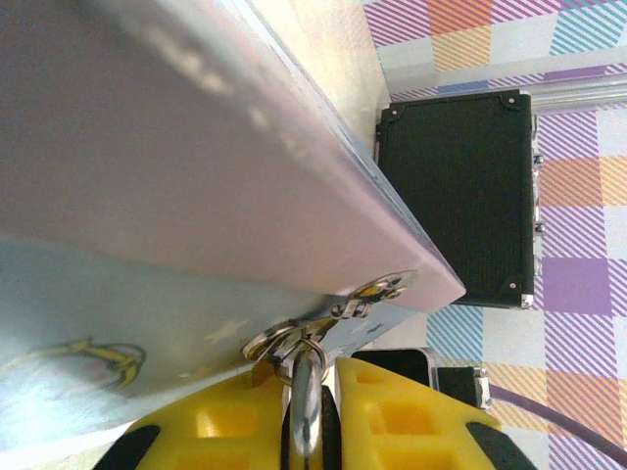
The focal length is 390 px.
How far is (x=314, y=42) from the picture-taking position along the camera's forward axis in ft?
1.233

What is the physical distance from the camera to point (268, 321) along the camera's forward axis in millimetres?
80

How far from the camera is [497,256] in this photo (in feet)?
1.578

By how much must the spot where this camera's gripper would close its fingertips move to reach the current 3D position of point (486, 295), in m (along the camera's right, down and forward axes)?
(0.221, 0.038, 0.383)

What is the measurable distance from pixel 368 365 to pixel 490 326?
0.615 meters

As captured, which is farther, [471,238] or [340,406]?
[471,238]

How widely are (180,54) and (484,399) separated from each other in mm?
204

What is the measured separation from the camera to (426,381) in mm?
180

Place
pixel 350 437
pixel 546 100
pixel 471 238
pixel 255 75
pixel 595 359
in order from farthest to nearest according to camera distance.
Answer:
1. pixel 546 100
2. pixel 595 359
3. pixel 471 238
4. pixel 350 437
5. pixel 255 75

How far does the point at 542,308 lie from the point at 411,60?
1.530 ft

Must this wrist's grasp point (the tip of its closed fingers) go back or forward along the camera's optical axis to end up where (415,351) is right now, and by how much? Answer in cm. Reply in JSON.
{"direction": "forward", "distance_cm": 9.3}

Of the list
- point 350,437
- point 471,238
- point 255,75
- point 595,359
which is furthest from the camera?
point 595,359

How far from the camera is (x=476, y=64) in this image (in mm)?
658

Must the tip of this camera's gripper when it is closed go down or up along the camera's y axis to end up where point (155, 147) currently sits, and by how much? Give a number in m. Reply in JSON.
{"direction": "up", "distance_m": 0.044}

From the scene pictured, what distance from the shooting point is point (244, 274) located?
62 millimetres

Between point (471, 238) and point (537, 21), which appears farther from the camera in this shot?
point (537, 21)

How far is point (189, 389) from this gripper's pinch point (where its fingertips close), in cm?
3.0

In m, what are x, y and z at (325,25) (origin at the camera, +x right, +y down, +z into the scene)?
(0.019, -0.221, 0.401)

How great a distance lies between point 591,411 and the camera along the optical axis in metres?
0.538

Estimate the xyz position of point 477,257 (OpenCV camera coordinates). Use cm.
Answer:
(21.7, 2.7, 49.0)

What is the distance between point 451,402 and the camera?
6.9 centimetres

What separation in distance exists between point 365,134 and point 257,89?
539 mm

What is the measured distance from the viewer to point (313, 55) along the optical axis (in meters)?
0.374

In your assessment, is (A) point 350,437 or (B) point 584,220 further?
(B) point 584,220

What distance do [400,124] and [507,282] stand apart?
0.897ft

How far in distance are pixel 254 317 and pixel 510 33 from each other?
0.692 m

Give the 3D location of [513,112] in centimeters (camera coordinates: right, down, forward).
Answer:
(28.0, -16.9, 51.8)
